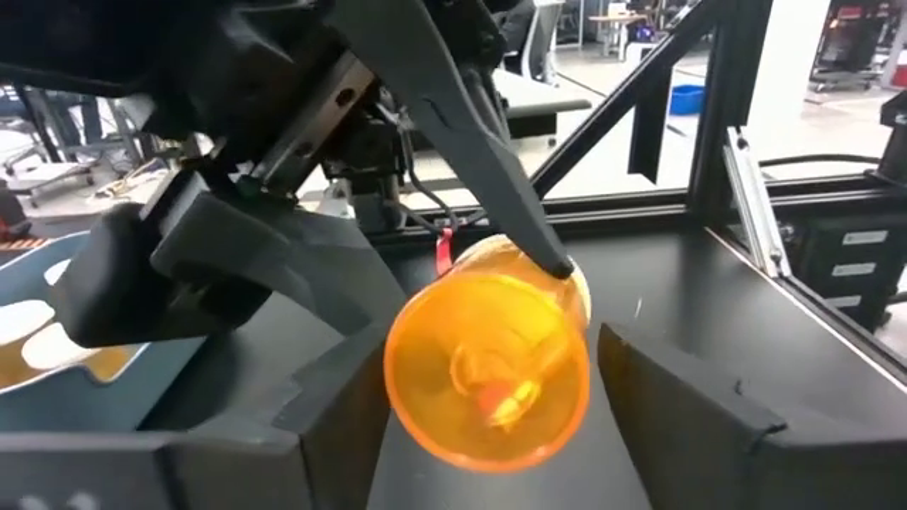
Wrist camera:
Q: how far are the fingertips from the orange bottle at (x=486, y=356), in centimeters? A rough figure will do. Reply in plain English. The distance from the fingertips to the orange bottle at (x=486, y=356) is 3 cm.
